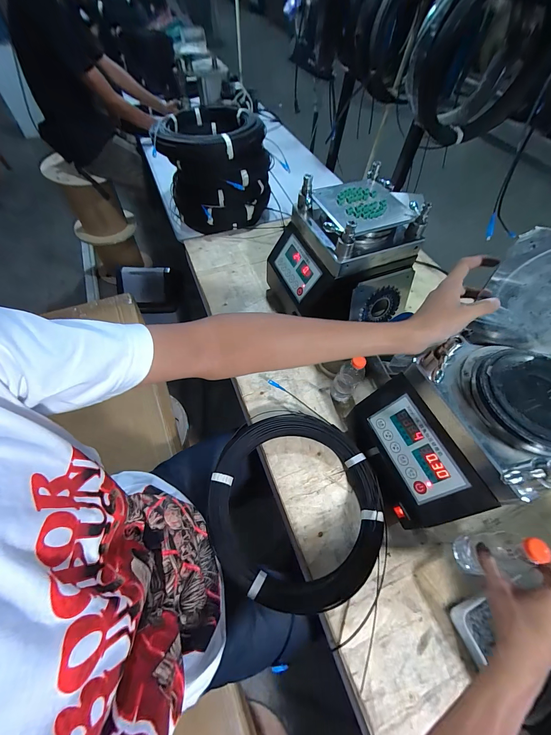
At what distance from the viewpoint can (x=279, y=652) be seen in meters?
0.49

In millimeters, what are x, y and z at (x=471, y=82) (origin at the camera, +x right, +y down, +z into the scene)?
(533, -776, 756)

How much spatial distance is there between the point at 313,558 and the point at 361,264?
1.834 ft

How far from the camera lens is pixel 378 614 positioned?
0.45m

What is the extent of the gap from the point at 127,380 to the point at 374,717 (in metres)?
0.57

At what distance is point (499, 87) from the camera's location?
768 mm

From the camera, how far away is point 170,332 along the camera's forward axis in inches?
11.99

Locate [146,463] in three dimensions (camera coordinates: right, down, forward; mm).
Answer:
(-309, 230, 666)

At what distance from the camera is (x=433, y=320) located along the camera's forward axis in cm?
35.3

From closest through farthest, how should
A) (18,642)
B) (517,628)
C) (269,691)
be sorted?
(18,642), (517,628), (269,691)

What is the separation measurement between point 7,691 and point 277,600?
15.05 inches

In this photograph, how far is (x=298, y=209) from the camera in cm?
63.4

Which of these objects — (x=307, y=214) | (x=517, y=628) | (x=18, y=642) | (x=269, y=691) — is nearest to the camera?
(x=18, y=642)

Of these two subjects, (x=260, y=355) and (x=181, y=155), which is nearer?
(x=260, y=355)

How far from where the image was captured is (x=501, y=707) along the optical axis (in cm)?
25.9

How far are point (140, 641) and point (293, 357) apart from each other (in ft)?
1.04

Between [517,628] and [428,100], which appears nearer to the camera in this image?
[517,628]

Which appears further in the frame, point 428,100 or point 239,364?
point 428,100

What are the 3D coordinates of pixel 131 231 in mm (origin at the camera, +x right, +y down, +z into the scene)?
(-927, -876, 1792)

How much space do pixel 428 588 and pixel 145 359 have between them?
1.890 ft

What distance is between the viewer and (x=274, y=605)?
1.404ft

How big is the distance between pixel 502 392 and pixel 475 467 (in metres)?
0.11

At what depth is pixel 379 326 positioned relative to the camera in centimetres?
36.1
